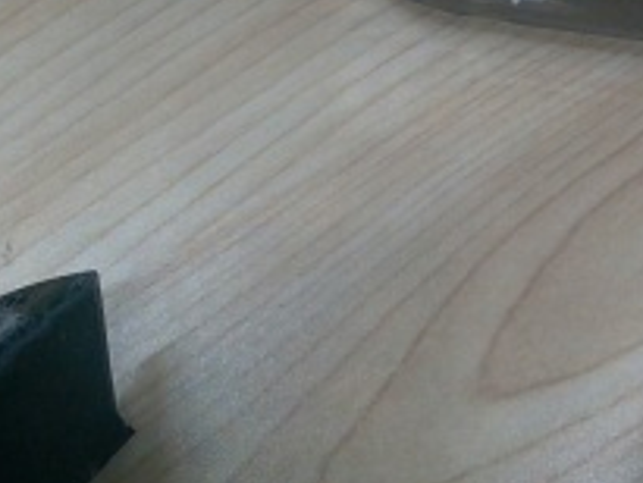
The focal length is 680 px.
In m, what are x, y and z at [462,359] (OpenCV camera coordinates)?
(0.021, 0.018, 0.099)

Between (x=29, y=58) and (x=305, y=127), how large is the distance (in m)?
0.05

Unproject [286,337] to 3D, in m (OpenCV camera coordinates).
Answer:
(-0.005, 0.015, 0.103)

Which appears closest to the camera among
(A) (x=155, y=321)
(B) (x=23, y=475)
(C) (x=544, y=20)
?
(B) (x=23, y=475)

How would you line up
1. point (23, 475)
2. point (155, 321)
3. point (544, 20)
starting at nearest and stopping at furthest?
point (23, 475) < point (155, 321) < point (544, 20)

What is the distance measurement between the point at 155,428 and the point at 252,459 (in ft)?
0.05

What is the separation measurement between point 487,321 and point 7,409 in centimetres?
6.5

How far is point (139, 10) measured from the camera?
136 mm

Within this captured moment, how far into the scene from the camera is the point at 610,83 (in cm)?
12.1

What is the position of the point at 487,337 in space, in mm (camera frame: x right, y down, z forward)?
(25, 14, 101)

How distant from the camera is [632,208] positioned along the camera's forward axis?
0.11m

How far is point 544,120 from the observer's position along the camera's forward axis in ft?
0.39

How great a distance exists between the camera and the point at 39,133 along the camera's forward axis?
0.407 ft

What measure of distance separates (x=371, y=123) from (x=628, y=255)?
49 millimetres

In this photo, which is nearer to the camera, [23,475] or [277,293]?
[23,475]

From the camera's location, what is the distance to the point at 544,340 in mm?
100

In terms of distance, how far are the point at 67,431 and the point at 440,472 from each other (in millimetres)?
48

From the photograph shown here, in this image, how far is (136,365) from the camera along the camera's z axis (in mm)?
103

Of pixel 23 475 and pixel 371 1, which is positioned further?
pixel 371 1

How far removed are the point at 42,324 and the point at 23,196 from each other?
51 mm

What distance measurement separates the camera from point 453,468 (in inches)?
3.62

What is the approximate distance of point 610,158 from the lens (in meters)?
0.11

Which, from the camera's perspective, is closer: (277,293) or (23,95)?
(277,293)
